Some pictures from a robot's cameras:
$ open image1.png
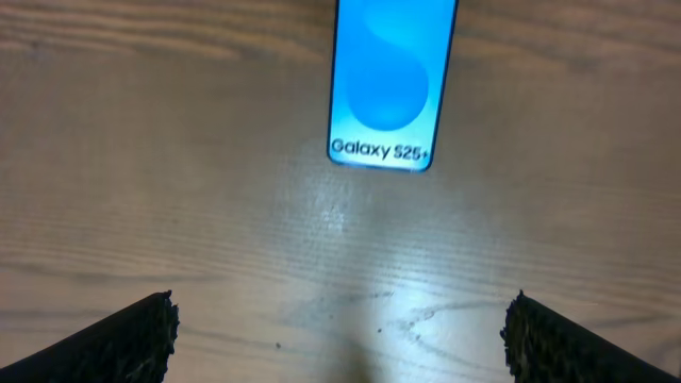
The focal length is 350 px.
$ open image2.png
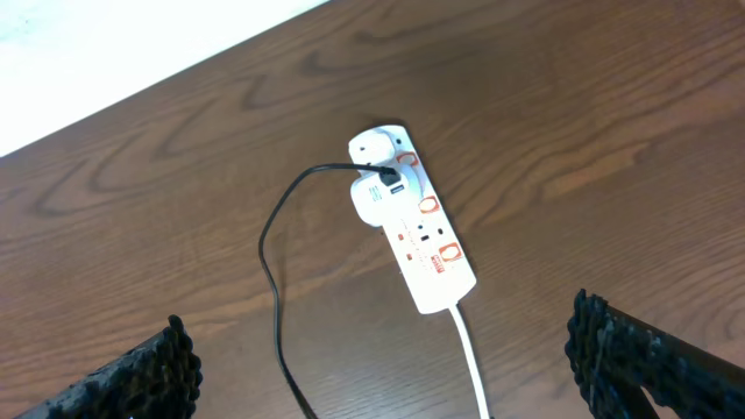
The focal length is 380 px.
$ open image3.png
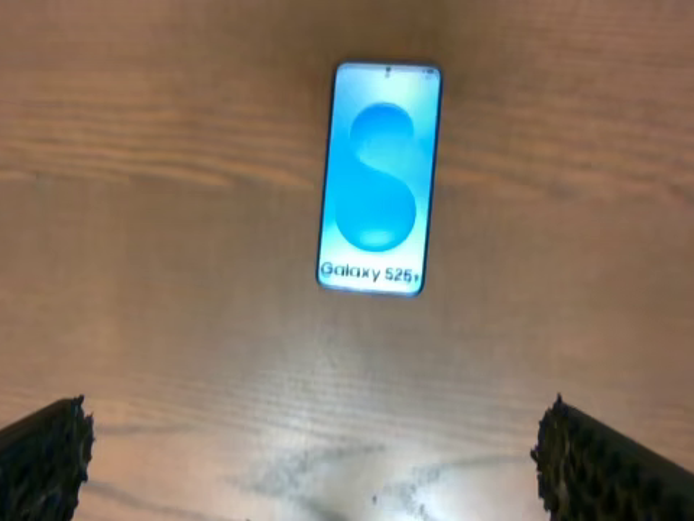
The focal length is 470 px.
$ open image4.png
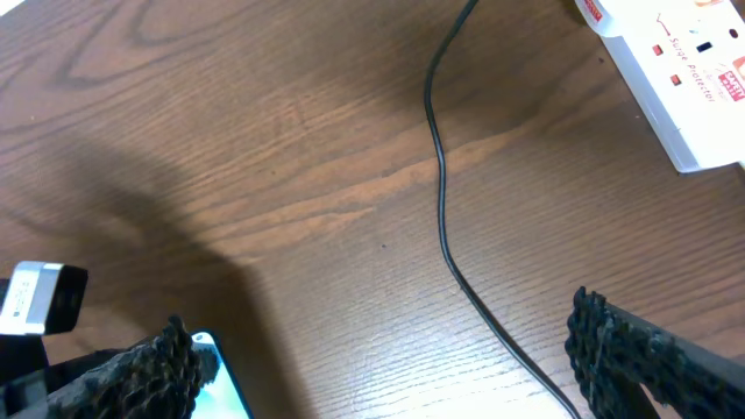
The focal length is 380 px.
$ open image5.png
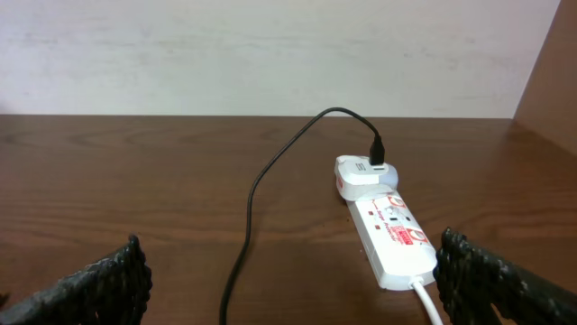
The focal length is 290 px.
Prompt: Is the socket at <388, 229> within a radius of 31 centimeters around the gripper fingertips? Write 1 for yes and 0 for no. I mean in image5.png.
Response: 1

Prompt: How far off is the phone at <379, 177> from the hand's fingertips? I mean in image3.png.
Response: My estimate: 25.0 centimeters.

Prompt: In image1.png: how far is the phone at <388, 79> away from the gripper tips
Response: 17.3 centimeters from the fingertips.

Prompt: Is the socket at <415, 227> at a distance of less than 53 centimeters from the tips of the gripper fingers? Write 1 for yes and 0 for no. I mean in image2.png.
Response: 1

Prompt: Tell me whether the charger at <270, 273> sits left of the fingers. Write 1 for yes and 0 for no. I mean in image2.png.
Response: 1

